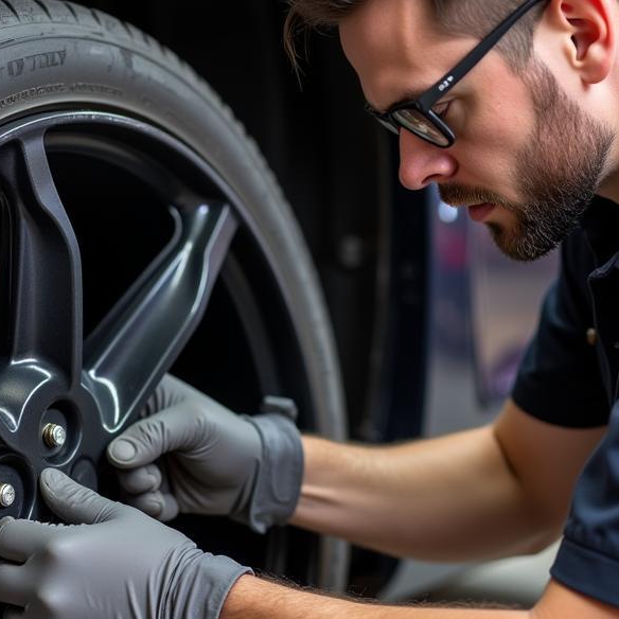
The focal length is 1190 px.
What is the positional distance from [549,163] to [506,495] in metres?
0.56

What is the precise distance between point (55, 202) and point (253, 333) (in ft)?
1.20

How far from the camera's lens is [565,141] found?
1.05 m

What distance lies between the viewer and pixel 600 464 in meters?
0.90

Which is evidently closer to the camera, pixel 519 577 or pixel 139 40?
pixel 139 40

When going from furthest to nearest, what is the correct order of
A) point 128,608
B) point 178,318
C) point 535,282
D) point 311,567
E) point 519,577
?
point 519,577, point 535,282, point 311,567, point 178,318, point 128,608

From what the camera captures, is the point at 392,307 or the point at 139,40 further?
the point at 392,307

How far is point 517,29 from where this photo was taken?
3.34 ft

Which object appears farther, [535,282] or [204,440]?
[535,282]

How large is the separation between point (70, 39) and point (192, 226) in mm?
253

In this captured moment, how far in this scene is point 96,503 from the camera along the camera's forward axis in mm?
1042

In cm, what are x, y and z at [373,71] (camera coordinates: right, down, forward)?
(6, -21, 107)

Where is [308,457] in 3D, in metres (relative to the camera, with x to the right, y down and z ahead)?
(0.00, 0.17, 1.35)

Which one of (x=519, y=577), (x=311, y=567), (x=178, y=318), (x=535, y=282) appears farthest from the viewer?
(x=519, y=577)

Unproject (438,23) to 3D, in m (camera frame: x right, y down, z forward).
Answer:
(0.11, -0.25, 1.02)

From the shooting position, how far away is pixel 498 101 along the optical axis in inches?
40.4

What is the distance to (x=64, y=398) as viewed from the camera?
1.05 metres

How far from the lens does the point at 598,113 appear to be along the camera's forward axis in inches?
41.7

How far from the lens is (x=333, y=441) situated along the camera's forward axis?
4.60ft

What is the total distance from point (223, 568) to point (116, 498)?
24 centimetres

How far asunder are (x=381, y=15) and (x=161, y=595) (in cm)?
54

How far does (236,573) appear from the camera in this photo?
101 centimetres

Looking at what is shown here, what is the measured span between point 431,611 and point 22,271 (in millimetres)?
444
